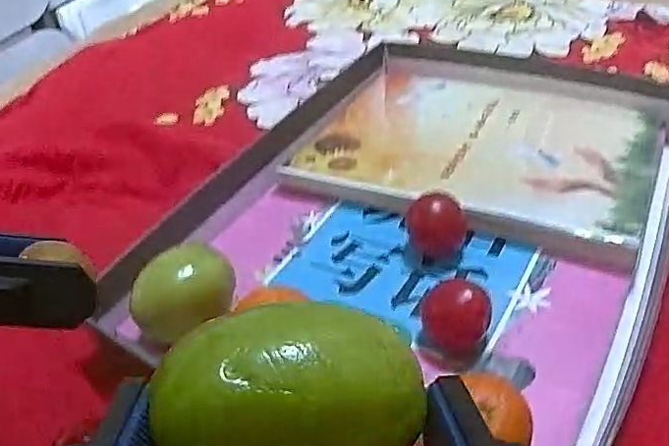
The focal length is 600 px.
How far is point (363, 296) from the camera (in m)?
0.273
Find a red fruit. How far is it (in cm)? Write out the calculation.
Position in the image: (457, 310)
Endpoints: (438, 349), (471, 282)
Span in pixels = √((471 − 438)² + (349 − 282)²) = 75 px
Actual span ≈ 3.0 cm
Depth = focal length × actual span ÷ span in pixels = 600 × 3.0 ÷ 75 = 24.0 cm
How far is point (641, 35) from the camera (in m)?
0.406
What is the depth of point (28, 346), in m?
0.291
